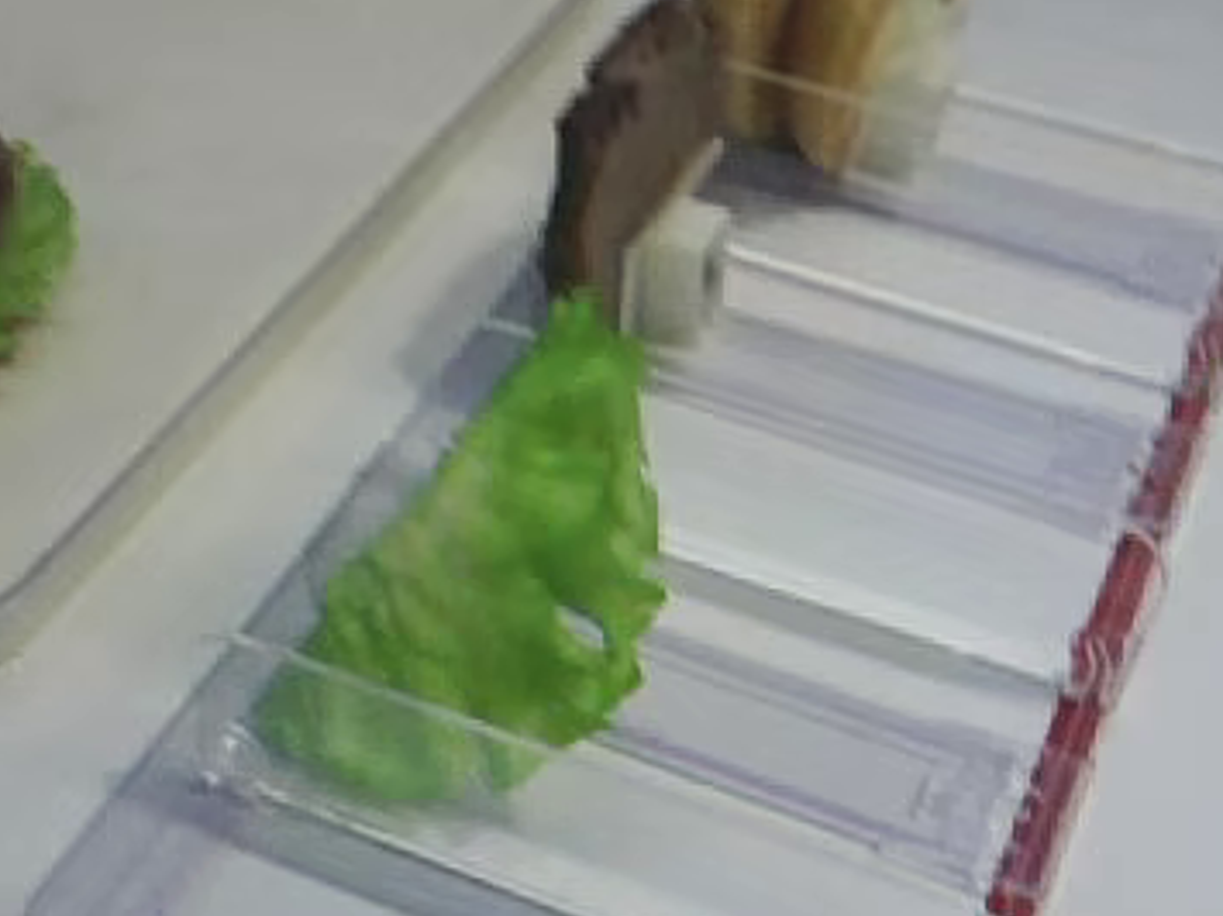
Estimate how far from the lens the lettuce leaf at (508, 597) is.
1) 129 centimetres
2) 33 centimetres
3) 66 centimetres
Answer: 2
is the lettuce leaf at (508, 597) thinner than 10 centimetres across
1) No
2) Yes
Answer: 2
